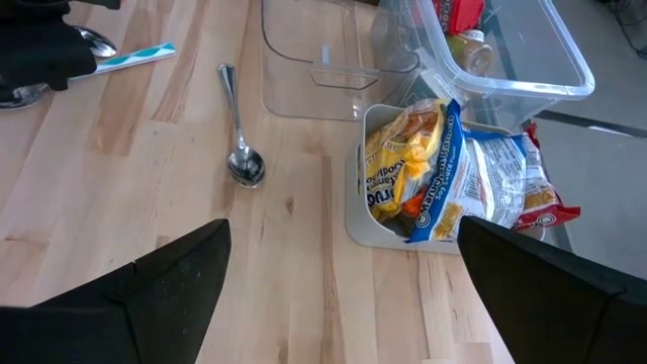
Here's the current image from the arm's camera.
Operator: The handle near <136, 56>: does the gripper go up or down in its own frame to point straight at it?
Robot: Go up.
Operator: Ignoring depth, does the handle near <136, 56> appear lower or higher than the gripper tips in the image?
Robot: In the image, the handle near <136, 56> appears higher than the gripper tips.
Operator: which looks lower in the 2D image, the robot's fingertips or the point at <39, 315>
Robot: The point at <39, 315> is lower in the 2D image.
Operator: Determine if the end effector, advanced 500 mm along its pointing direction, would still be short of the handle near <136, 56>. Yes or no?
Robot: no
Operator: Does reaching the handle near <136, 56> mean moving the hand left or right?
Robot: The answer is left.
